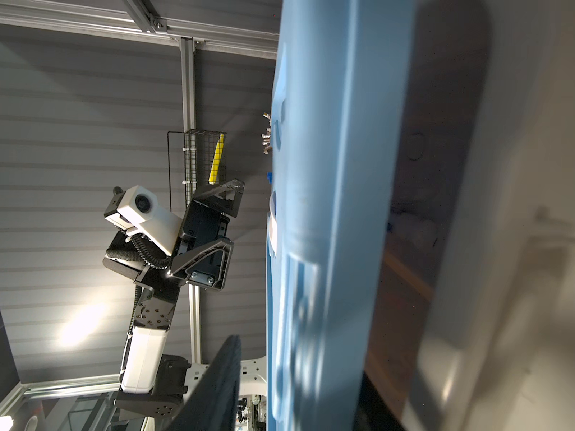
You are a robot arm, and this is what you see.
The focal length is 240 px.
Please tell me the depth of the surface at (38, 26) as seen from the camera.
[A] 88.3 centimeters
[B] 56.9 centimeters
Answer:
B
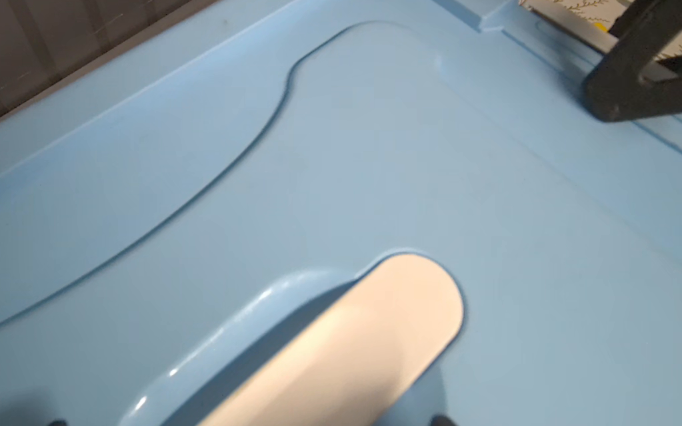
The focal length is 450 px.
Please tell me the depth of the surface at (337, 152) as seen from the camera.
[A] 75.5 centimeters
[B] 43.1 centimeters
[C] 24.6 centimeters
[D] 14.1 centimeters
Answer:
D
